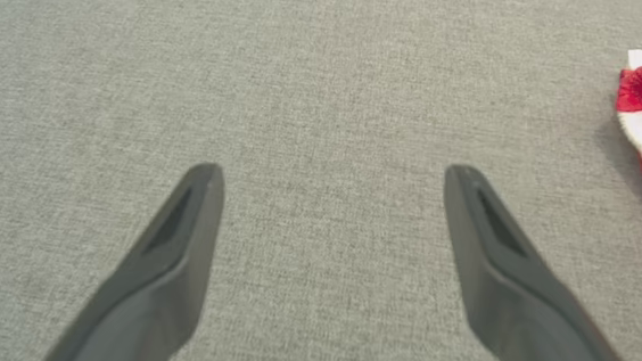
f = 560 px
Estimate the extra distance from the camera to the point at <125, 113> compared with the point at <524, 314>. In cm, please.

Looks like 15.1 centimetres.

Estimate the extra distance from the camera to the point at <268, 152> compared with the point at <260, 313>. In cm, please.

Looks like 4.3 centimetres.

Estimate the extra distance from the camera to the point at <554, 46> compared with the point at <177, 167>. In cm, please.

Looks like 6.9 centimetres.

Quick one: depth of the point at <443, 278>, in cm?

18.0 centimetres or so.

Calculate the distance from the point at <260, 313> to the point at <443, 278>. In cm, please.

Just about 5.9 centimetres.

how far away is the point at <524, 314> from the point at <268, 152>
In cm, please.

I'd say 14.8 centimetres.

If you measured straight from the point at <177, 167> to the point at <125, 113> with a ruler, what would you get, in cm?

The distance is about 4.0 centimetres.

